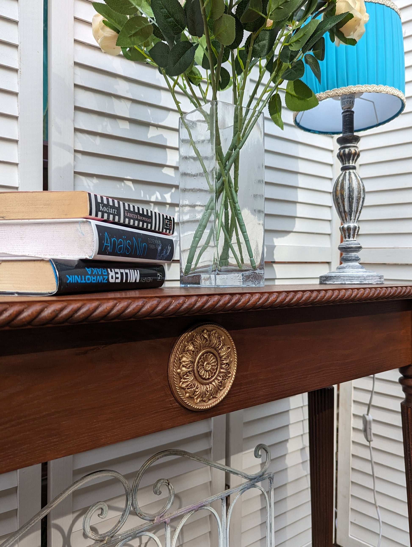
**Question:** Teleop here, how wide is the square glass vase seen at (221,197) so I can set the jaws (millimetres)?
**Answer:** 108 millimetres.

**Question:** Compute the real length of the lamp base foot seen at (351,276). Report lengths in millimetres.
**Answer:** 101 millimetres.

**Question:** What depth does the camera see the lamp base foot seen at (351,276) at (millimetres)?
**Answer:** 908 millimetres.

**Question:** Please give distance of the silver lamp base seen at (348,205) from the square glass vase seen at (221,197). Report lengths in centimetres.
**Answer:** 33.5 centimetres.

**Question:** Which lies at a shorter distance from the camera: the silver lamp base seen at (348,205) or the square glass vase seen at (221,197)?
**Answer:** The square glass vase.

